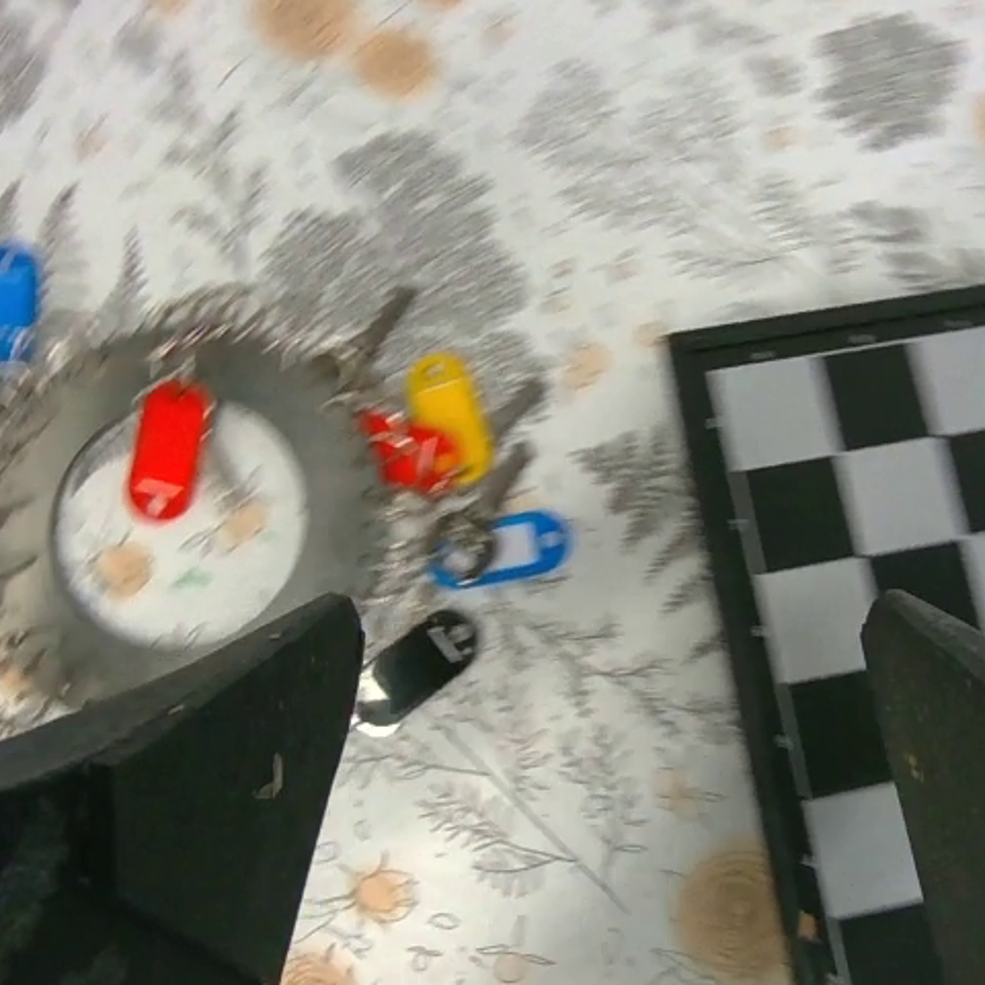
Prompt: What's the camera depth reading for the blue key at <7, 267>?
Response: approximately 31.5 cm

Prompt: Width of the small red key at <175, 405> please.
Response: approximately 2.2 cm

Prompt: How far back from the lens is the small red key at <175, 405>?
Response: approximately 30.4 cm

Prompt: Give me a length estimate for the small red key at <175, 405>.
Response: approximately 4.8 cm

